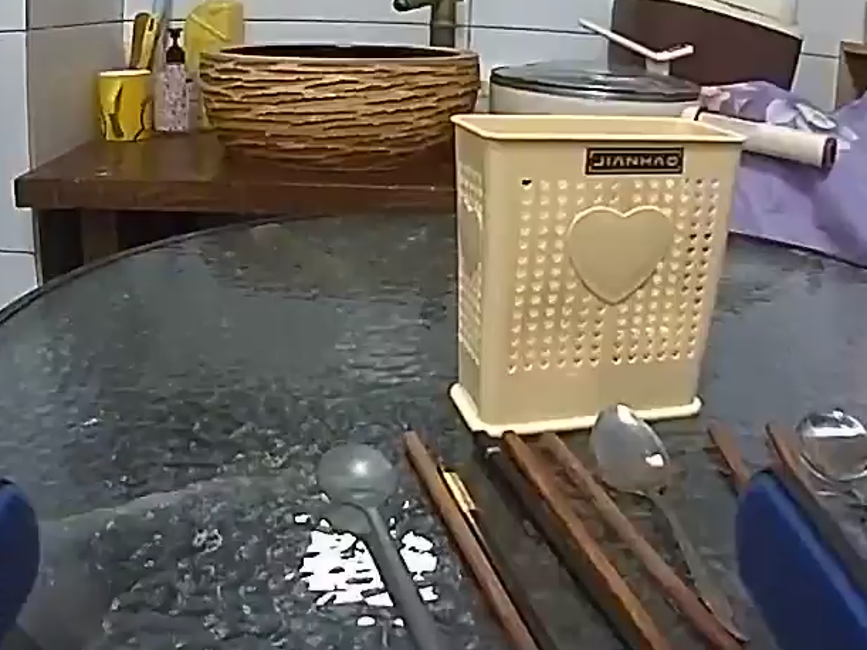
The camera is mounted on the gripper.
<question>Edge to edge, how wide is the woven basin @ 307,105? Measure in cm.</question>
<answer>It's about 15.2 centimetres across.</answer>
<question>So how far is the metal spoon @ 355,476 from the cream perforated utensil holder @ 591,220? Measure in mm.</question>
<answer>Best guess: 165 millimetres.</answer>
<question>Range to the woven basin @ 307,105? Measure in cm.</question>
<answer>The depth is 104.9 centimetres.</answer>
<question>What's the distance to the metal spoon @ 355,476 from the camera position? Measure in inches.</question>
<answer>It's 15.0 inches away.</answer>
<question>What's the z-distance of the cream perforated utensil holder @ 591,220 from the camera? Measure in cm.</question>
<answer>Close to 41.4 centimetres.</answer>
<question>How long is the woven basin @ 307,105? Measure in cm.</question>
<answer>About 34.8 centimetres, I think.</answer>
